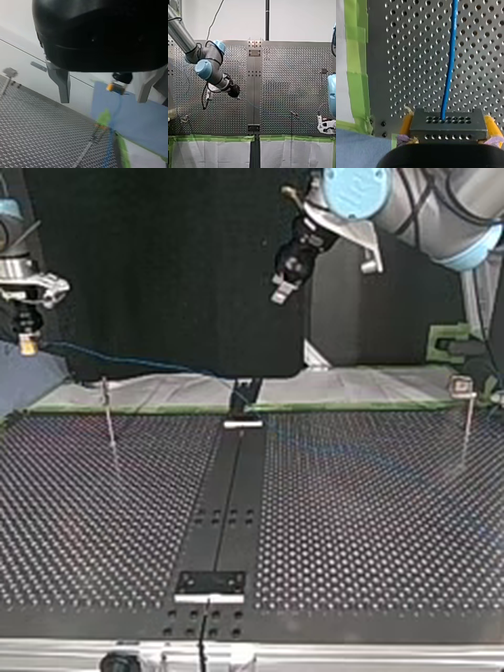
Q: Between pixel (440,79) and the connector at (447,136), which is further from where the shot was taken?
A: Pixel (440,79)
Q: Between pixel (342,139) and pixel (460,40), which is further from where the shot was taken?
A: Pixel (342,139)
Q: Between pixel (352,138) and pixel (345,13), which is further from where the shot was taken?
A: Pixel (352,138)
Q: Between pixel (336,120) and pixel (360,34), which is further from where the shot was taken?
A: Pixel (336,120)
